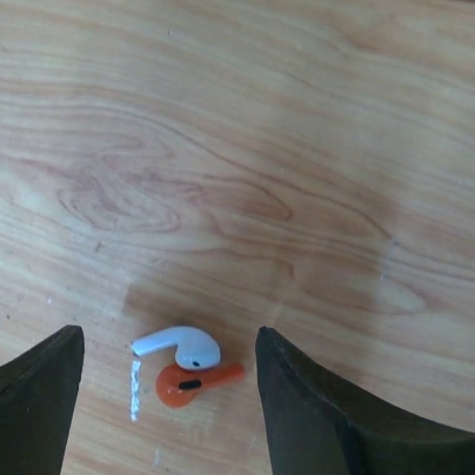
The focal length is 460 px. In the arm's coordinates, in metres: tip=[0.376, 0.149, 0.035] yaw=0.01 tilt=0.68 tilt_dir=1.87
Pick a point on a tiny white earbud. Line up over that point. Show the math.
Tiny white earbud: pixel (198, 352)
Going straight down, the gripper lands at: (181, 323)
Gap right in the picture ≈ 0.007 m
Gap up in the picture ≈ -0.009 m
Picture right, in the arm's axes = (cos(yaw), sin(yaw)) = (cos(0.01), sin(0.01)) = (1.000, 0.010)
Picture up, in the arm's axes = (-sin(yaw), cos(yaw)) = (-0.010, 1.000)
Move = gap right × picture right + gap up × picture up = 0.007 × (1.000, 0.010) + (-0.009) × (-0.010, 1.000) = (0.007, -0.009) m
Goal = tip + move = (0.376, 0.149) + (0.007, -0.009) = (0.383, 0.140) m
Distance to move = √(0.007² + (-0.009)²) = 0.011 m
Lined up before the move (within 0.02 m)? 0.011 < 0.02, so yes
